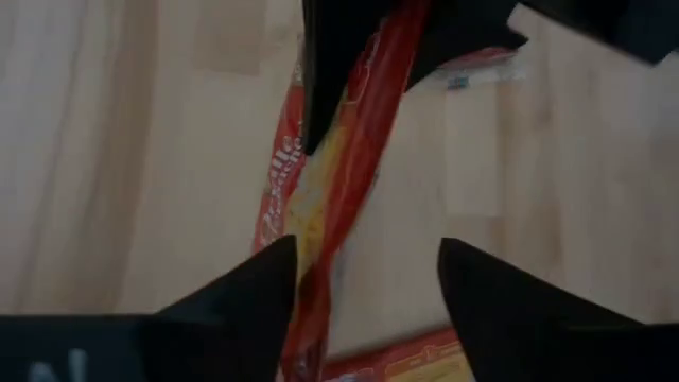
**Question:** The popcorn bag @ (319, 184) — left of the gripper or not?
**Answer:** yes

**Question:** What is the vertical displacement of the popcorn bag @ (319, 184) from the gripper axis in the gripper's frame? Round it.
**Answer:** up 2 cm

